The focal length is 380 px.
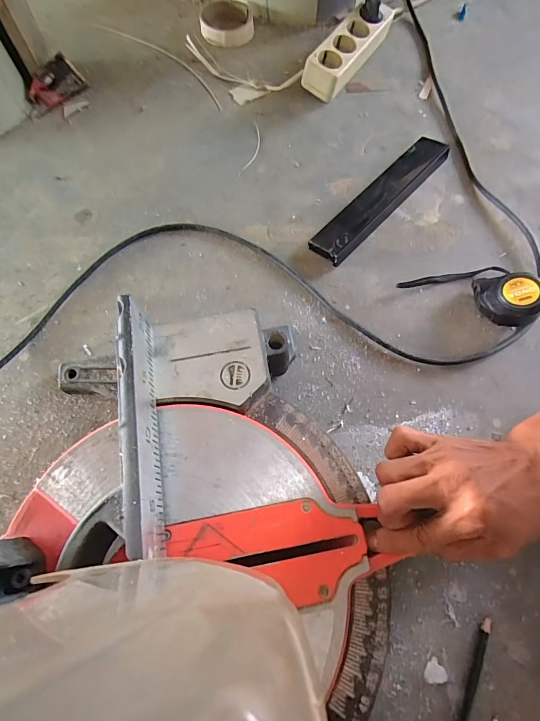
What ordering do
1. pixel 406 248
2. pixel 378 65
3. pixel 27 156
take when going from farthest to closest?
pixel 378 65 → pixel 27 156 → pixel 406 248

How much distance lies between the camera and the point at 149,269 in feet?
1.574

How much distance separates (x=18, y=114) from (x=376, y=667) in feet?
2.636

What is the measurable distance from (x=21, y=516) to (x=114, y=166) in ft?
1.549

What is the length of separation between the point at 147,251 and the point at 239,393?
0.260m

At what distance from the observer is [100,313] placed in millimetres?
453

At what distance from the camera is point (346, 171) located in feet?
1.755

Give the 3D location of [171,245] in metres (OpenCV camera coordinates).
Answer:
(-0.128, -0.150, 0.493)

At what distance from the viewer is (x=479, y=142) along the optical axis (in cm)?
55.1

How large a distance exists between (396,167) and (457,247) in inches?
5.74

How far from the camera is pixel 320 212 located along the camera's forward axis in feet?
1.685

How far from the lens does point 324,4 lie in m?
0.645

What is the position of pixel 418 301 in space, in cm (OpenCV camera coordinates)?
(17.9, -7.1, 45.7)

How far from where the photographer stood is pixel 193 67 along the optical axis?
62.2 centimetres

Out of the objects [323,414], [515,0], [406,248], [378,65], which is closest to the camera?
[323,414]

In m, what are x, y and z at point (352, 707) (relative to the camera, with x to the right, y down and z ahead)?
(0.060, 0.250, 0.272)

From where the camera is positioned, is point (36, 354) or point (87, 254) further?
point (87, 254)

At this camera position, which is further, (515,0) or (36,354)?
(515,0)

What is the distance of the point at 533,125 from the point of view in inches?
21.93

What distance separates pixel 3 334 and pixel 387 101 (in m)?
0.639

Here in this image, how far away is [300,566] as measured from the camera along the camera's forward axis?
11.47 inches

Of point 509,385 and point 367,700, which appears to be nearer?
point 367,700

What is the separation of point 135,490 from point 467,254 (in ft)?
1.532
